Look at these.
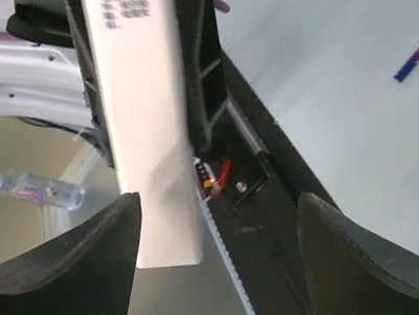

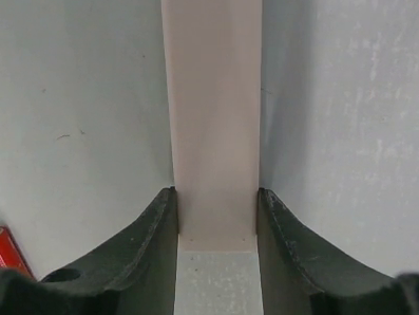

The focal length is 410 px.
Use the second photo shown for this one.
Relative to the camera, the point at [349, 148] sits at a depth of 0.139m.
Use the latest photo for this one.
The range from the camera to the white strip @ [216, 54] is 0.120m.
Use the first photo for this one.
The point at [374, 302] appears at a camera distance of 0.075m.
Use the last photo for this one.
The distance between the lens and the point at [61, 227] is 0.177m.
